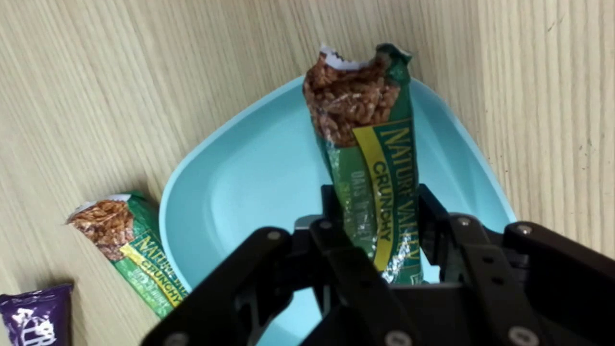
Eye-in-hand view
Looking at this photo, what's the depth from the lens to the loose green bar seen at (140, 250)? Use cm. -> 22.2 cm
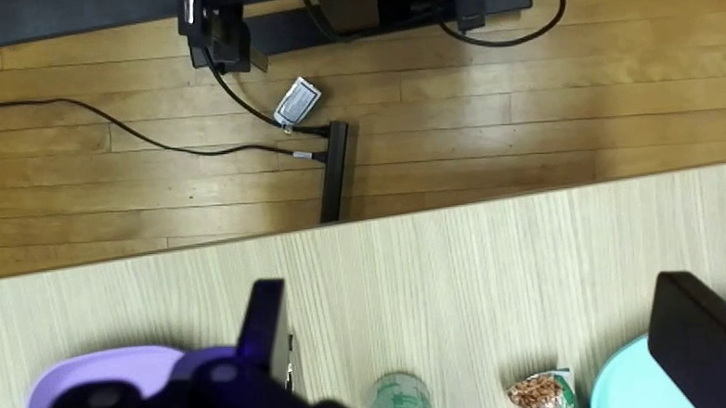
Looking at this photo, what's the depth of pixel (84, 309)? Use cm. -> 60.6 cm
